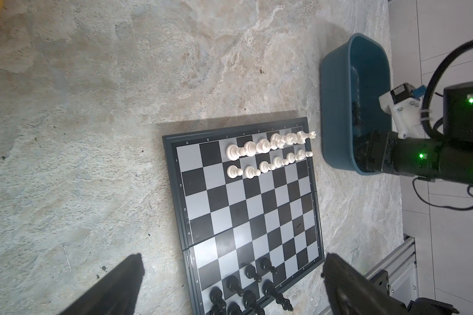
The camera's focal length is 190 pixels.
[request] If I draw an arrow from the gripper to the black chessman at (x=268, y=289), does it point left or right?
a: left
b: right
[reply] b
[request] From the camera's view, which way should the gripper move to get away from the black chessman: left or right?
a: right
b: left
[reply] b
